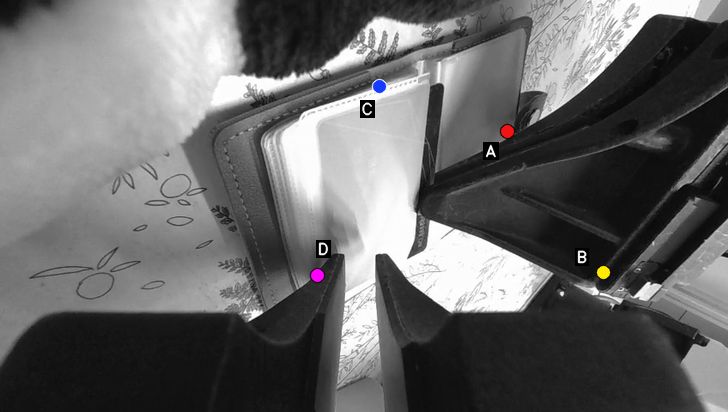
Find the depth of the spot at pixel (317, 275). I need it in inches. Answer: 4.5 inches
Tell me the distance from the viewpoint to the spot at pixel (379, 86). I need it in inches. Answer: 4.8 inches
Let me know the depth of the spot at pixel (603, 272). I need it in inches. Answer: 5.8 inches
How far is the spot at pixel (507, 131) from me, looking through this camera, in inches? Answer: 7.9 inches
